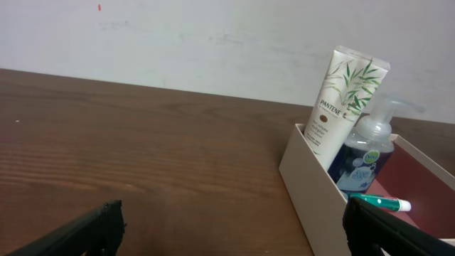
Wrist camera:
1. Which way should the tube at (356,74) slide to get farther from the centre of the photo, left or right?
Right
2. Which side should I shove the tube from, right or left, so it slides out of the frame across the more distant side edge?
Right
